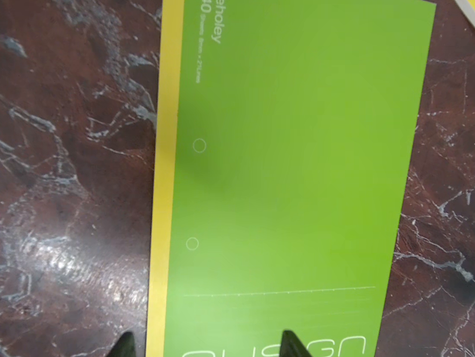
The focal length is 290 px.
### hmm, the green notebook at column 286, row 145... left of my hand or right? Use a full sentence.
The green notebook at column 286, row 145 is positioned to the gripper's right.

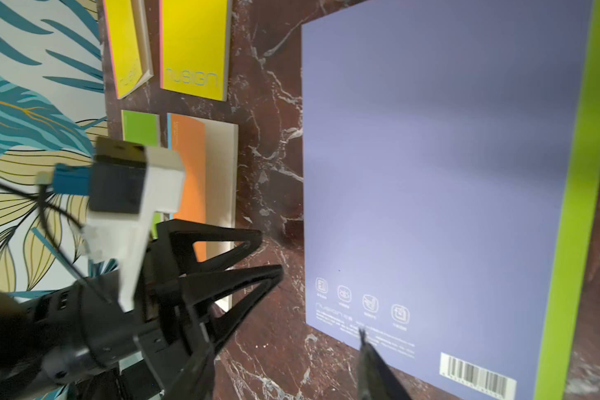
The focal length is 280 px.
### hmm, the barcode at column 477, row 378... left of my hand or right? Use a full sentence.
The barcode at column 477, row 378 is positioned to the gripper's right.

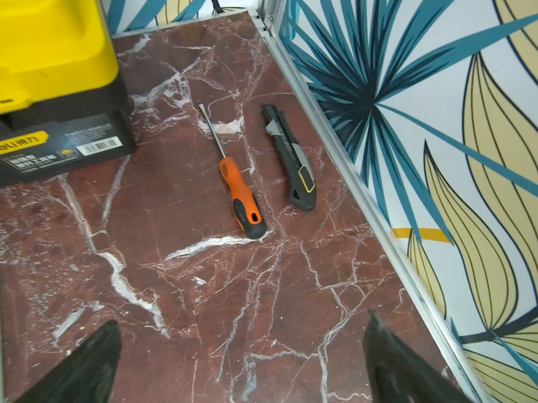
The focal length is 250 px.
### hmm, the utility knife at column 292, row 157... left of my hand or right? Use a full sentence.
The utility knife at column 292, row 157 is positioned to the gripper's right.

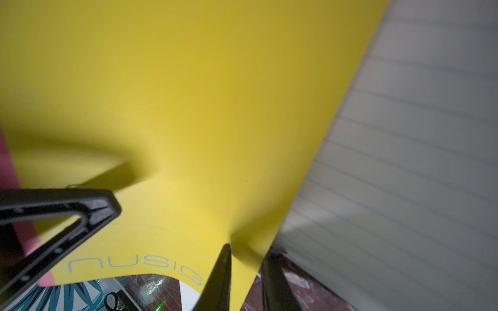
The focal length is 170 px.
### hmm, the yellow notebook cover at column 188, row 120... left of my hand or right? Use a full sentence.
The yellow notebook cover at column 188, row 120 is positioned to the gripper's left.

